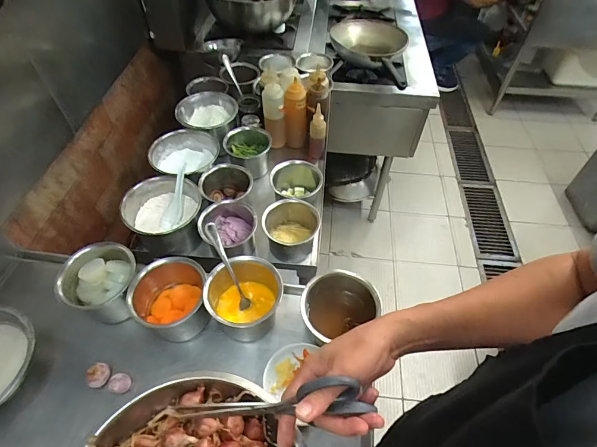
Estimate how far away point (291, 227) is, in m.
0.721
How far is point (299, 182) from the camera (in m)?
0.787
